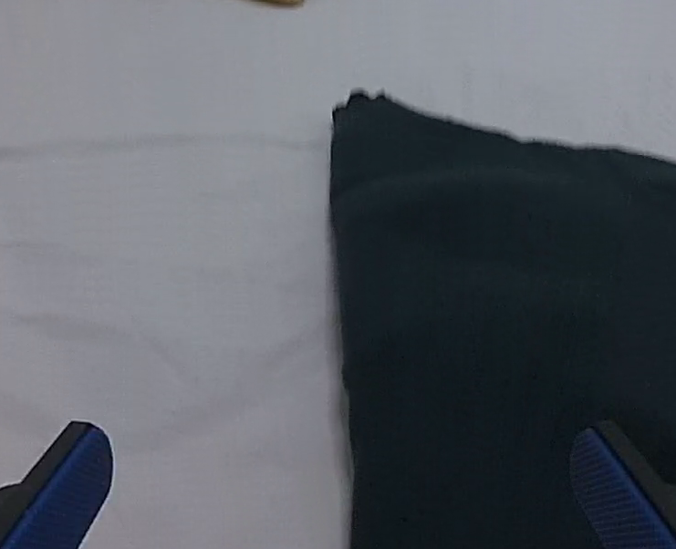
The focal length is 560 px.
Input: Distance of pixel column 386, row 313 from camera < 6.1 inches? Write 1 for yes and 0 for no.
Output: 0
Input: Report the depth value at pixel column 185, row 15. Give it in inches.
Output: 20.9 inches
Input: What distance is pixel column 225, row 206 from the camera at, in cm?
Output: 31.9 centimetres
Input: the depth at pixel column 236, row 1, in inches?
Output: 21.9 inches
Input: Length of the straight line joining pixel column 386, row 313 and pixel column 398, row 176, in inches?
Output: 3.8 inches
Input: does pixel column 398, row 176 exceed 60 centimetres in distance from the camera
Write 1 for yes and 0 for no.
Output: 0
